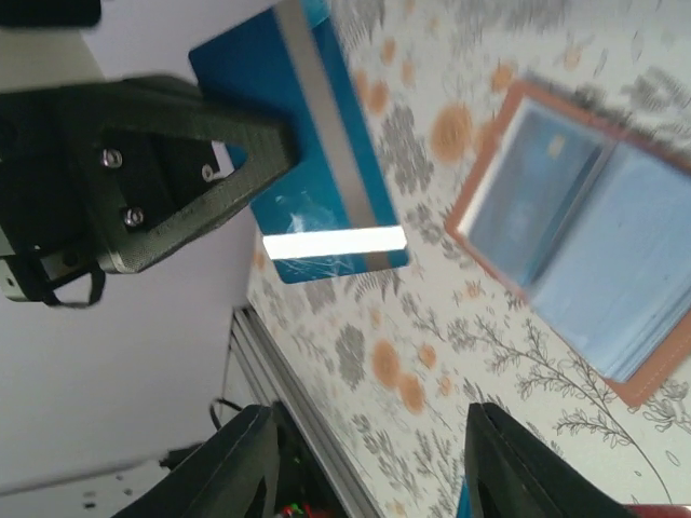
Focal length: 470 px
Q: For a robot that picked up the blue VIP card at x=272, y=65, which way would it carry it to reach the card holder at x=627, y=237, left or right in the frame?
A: right
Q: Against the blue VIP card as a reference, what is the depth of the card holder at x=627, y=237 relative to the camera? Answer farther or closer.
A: farther
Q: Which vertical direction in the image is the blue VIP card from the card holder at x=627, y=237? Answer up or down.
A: up
